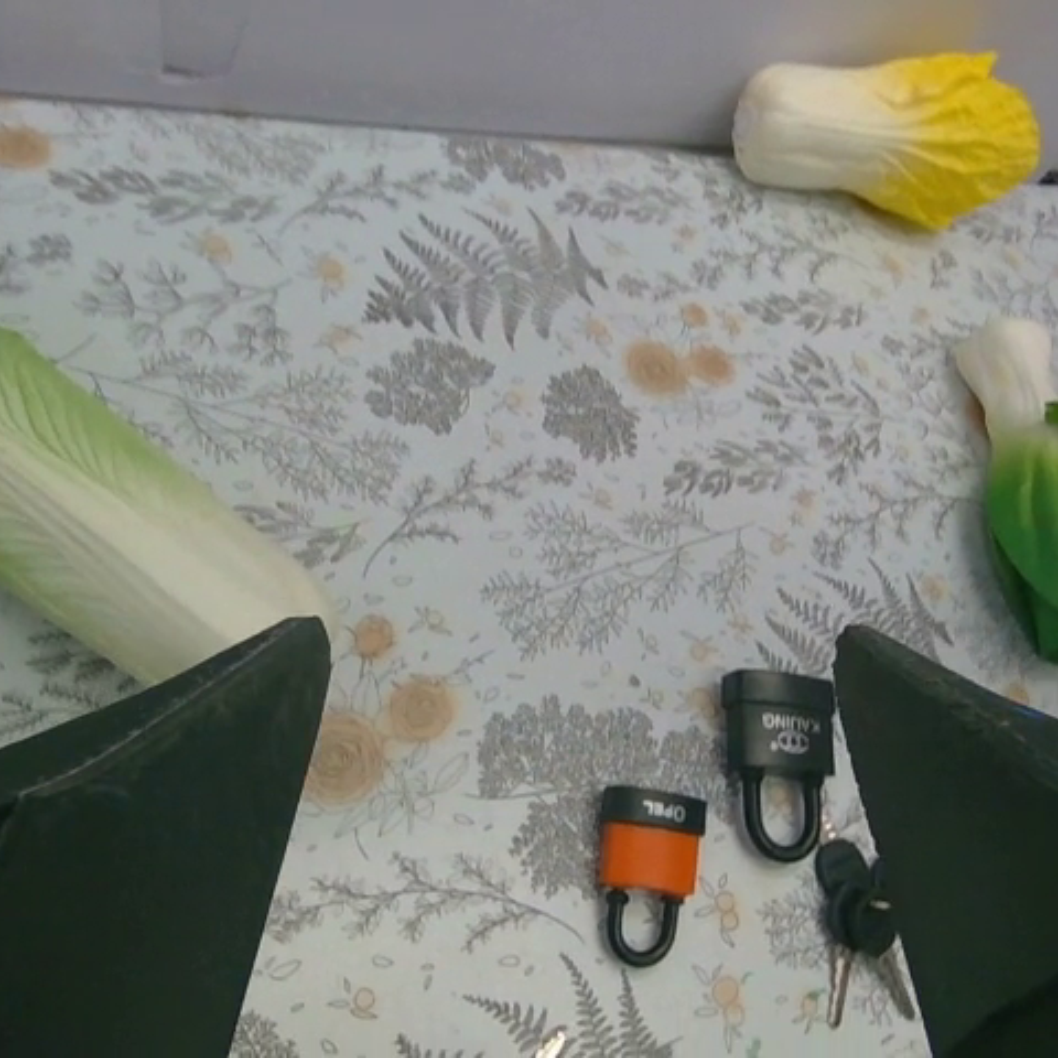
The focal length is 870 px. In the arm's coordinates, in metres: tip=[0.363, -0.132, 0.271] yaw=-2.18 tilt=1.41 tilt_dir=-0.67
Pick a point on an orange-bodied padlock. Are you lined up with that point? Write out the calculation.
Orange-bodied padlock: at (651, 827)
Going straight down, the gripper lands at: (362, 863)
Gap right in the image ≈ 0.118 m
Gap up in the image ≈ 0.019 m
Image right, in the arm's axes = (cos(yaw), sin(yaw)) = (cos(-2.18), sin(-2.18)) = (-0.572, -0.820)
Image up, in the arm's axes = (-sin(yaw), cos(yaw)) = (0.820, -0.572)
Move = gap right × image right + gap up × image up = 0.118 × (-0.572, -0.820) + 0.019 × (0.820, -0.572) = (-0.052, -0.108) m
New position = tip + move = (0.363, -0.132) + (-0.052, -0.108) = (0.311, -0.240) m
Distance to move = √((-0.052)² + (-0.108)²) = 0.120 m
Lined up (within 0.02 m)? 0.120 ≥ 0.02, so no
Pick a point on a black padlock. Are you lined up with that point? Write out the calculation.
Black padlock: at (776, 710)
Going straight down, the gripper lands at: (362, 863)
Gap right in the image ≈ 0.183 m
Gap up in the image ≈ 0.077 m
Image right, in the arm's axes = (cos(yaw), sin(yaw)) = (cos(-2.18), sin(-2.18)) = (-0.572, -0.820)
Image up, in the arm's axes = (-sin(yaw), cos(yaw)) = (0.820, -0.572)
Move = gap right × image right + gap up × image up = 0.183 × (-0.572, -0.820) + 0.077 × (0.820, -0.572) = (-0.042, -0.194) m
New position = tip + move = (0.363, -0.132) + (-0.042, -0.194) = (0.321, -0.326) m
Distance to move = √((-0.042)² + (-0.194)²) = 0.198 m
Lined up (within 0.02 m)? 0.198 ≥ 0.02, so no
